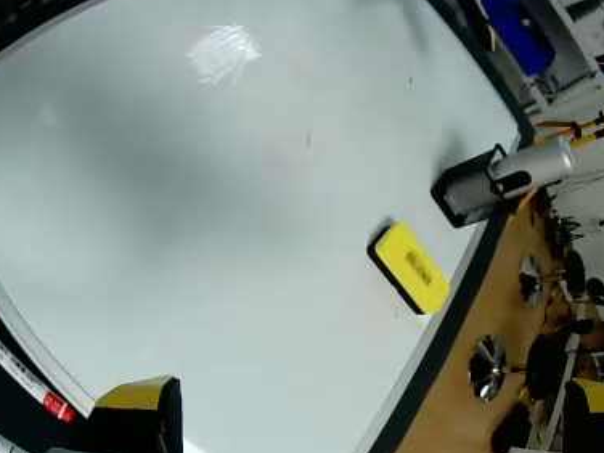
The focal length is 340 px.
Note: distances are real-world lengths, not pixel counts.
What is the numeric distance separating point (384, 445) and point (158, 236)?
12.51 inches

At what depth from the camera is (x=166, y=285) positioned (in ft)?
0.876

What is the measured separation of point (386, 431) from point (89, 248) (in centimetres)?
34.9

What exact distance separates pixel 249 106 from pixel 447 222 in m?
0.305

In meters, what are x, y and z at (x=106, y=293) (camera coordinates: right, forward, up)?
(-0.163, 0.242, -0.051)

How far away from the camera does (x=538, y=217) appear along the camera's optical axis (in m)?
2.204

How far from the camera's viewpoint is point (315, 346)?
0.312 m

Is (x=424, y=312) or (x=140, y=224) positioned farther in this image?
(x=424, y=312)

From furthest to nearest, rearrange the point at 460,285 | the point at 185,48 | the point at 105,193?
the point at 460,285
the point at 185,48
the point at 105,193

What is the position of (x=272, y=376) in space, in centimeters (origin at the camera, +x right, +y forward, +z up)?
(-3.1, 28.5, -13.4)

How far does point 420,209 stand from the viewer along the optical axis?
423 mm

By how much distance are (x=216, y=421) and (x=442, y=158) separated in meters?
0.456

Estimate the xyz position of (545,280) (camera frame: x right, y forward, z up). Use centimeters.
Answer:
(177.5, 200.8, -39.6)

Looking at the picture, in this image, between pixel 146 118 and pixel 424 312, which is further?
pixel 424 312

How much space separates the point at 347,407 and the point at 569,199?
9.519 ft

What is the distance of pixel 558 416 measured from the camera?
4.949 feet

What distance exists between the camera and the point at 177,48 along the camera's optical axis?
0.321 meters

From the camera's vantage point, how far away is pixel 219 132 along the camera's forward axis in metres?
0.323

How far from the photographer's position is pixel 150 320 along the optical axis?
25.3 cm

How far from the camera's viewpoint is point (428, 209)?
43.1cm

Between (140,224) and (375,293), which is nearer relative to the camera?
(140,224)

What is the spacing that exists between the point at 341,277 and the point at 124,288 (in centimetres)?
21.1

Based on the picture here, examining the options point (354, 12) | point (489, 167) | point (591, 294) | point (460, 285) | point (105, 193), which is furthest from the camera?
point (591, 294)
